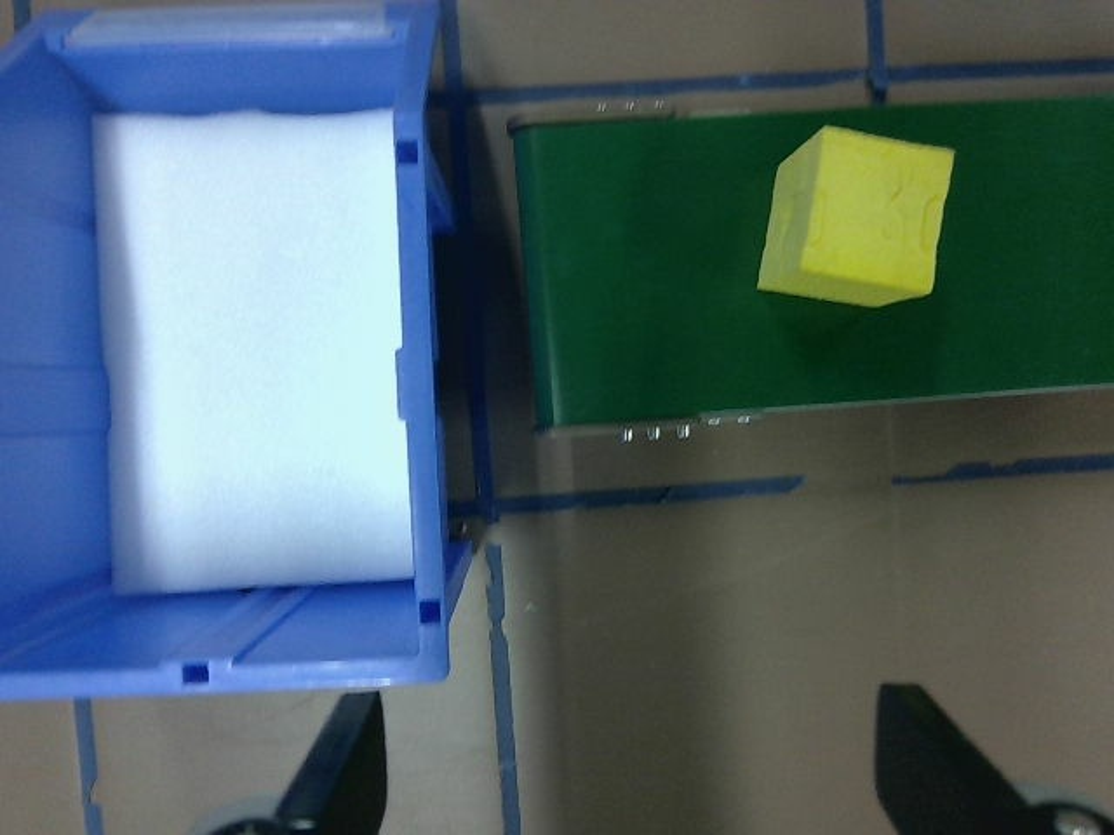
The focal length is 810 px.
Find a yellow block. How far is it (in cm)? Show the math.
Pixel: (860, 218)
Edges: (772, 204), (940, 232)
Span in pixels = √((940 - 772)² + (232 - 204)²) = 170 px
True span ≈ 7.8 cm
Depth = focal length · true span / span in pixels = 810 · 7.8 / 170 = 37.2 cm
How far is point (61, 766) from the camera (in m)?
0.473
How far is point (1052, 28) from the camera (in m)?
0.471
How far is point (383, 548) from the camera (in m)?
0.433
